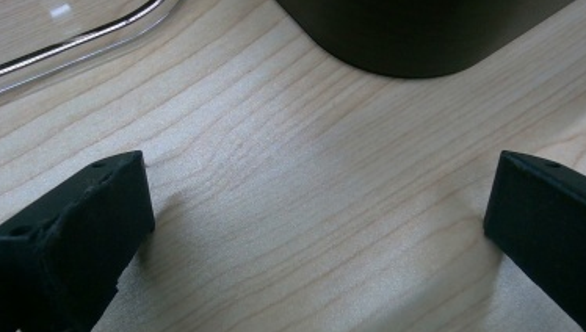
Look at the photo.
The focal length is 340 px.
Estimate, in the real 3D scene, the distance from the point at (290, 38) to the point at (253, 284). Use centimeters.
8.7
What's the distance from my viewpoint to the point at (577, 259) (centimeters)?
6.3
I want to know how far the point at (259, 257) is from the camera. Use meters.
0.095
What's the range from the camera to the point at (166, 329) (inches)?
3.5
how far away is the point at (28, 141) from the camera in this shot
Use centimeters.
10.9
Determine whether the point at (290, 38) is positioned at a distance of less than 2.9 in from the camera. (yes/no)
No.
